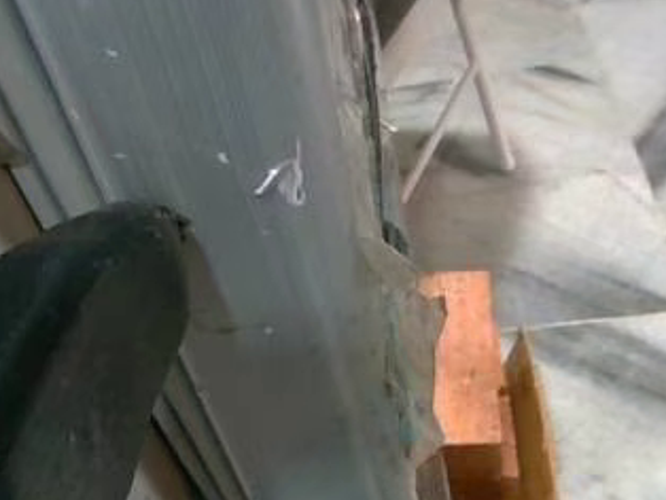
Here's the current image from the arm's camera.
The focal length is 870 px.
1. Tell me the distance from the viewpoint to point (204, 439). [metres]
approximately 0.150 metres
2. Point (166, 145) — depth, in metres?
approximately 0.102 metres
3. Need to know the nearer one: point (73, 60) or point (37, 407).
point (37, 407)
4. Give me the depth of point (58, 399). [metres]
approximately 0.072 metres
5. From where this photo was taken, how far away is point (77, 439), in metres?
approximately 0.076 metres
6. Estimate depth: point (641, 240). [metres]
approximately 1.067 metres
